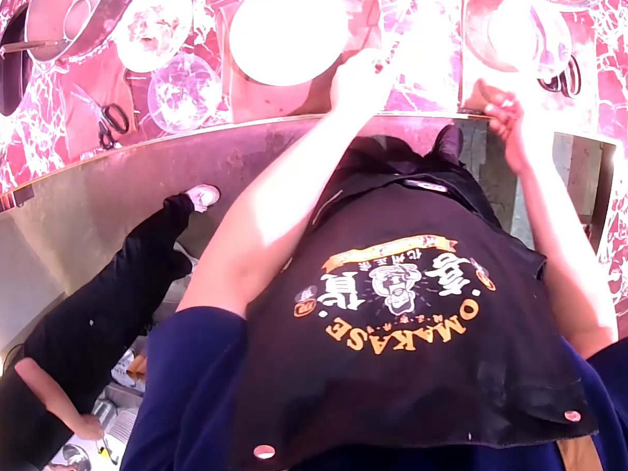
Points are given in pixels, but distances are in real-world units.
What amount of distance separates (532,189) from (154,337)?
0.469 metres

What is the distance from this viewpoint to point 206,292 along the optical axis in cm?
29.6

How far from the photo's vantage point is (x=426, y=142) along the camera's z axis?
1.213m

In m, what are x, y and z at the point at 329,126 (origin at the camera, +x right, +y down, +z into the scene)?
(0.017, -0.135, 0.382)

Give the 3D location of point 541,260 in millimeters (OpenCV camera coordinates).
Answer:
(266, 24, 305)

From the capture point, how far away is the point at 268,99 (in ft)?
1.681

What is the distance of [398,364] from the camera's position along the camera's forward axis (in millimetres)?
187

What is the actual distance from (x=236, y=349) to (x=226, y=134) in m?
1.277

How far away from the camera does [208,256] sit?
32.4cm

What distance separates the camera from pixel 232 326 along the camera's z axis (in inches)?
10.35

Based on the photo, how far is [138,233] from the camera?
3.741 ft

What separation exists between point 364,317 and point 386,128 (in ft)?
3.725

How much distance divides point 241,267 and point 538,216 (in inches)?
14.31

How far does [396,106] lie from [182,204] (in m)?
1.199

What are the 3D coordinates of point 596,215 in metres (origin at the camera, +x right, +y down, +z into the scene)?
(0.606, -0.061, 0.489)

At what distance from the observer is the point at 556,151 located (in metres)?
1.107

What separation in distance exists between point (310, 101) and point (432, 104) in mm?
201

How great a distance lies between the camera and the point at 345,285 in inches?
9.92
